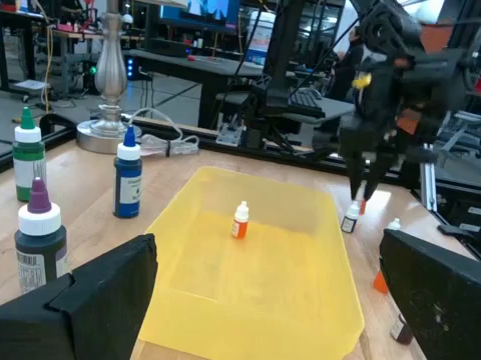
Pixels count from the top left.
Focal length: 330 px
Want the held bottle at [352, 217] farther from the image centre? Push it from which side, left or right?
Left

If this photo were cropped to just its right half, would most of the held bottle at [352, 217] survive the crop?
Yes

